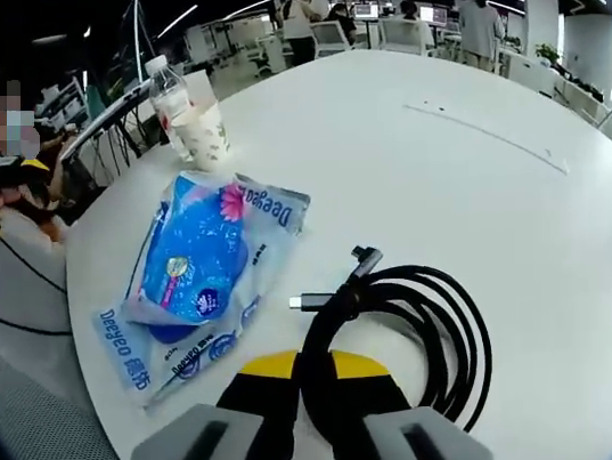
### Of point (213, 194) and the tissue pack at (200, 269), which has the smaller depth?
The tissue pack at (200, 269)

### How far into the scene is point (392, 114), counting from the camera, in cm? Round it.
32 cm

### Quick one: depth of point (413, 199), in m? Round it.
0.20 m

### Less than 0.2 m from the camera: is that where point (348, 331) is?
Yep

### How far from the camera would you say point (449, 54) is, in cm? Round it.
200 cm

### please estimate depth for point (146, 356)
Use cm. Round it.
14 cm

